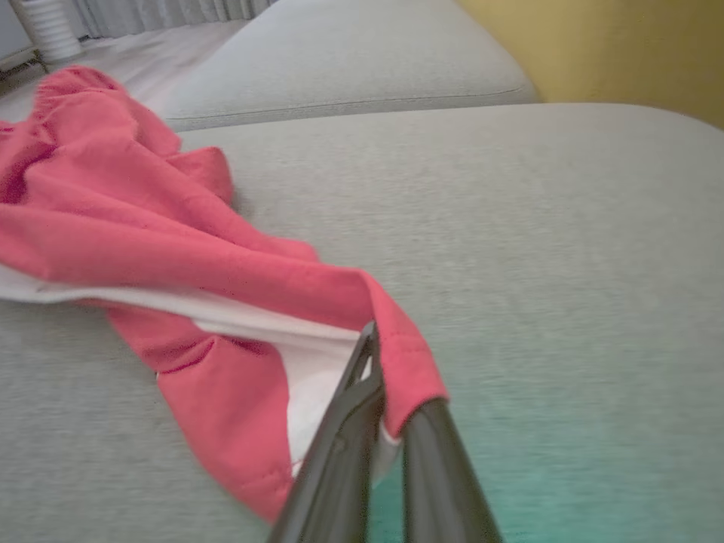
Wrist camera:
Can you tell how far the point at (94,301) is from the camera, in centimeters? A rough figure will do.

Around 16 cm.

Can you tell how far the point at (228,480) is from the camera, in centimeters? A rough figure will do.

Around 11 cm.

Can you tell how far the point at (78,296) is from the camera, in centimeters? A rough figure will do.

Around 15 cm.

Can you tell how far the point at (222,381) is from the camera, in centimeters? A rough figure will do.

Around 12 cm.

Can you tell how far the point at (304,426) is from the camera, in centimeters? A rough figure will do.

Around 11 cm.

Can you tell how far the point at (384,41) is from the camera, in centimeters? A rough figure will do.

Around 60 cm.

